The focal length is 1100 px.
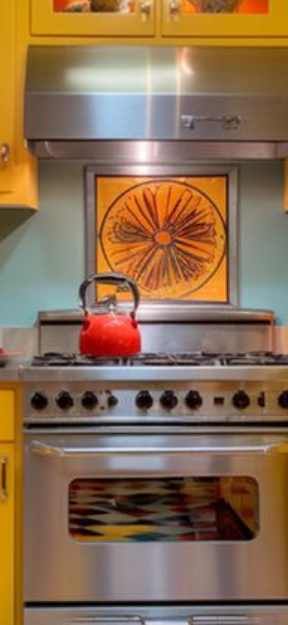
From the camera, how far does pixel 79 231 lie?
12.9 ft

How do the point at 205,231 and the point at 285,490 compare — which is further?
the point at 205,231

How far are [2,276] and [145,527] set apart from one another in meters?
1.13

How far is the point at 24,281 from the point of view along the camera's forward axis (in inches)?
155

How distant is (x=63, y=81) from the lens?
3.53 m

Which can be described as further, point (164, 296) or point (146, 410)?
point (164, 296)

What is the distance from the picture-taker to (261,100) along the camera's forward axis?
3.55 metres

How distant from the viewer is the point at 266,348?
390cm

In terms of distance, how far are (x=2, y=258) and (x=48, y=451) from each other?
93 centimetres

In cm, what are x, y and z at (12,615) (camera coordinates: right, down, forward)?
(-40, 93, 330)

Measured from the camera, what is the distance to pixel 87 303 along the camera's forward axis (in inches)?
154

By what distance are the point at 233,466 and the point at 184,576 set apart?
37 cm

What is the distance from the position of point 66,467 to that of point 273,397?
660 mm

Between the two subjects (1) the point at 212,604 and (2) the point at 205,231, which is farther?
(2) the point at 205,231

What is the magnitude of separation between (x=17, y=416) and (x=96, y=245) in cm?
85

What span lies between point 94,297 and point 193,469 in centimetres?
91

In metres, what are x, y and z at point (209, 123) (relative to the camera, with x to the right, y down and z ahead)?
(0.21, -0.60, 3.54)

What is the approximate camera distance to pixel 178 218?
394cm

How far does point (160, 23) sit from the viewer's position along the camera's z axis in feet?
11.9

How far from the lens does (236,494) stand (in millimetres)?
3300

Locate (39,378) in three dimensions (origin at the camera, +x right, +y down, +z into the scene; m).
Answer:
(-0.31, 0.20, 3.27)
